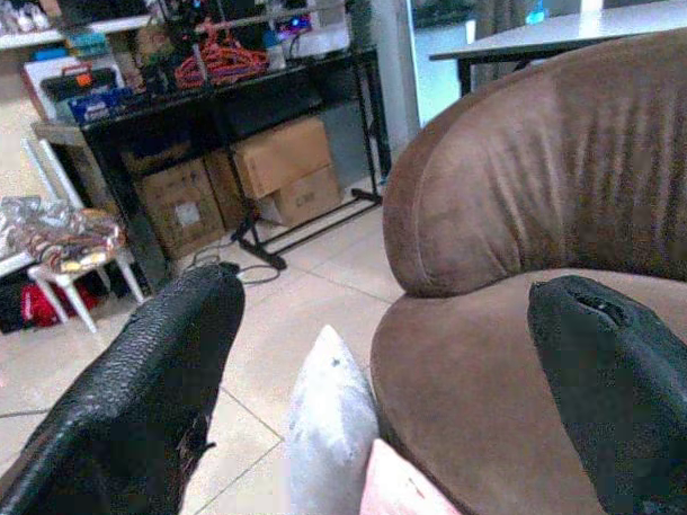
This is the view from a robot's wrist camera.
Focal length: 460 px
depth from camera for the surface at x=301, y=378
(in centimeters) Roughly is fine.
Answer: ~72 cm.
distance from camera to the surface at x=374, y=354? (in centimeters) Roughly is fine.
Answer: ~73 cm.
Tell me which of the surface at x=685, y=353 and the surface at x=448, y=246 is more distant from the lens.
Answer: The surface at x=448, y=246.
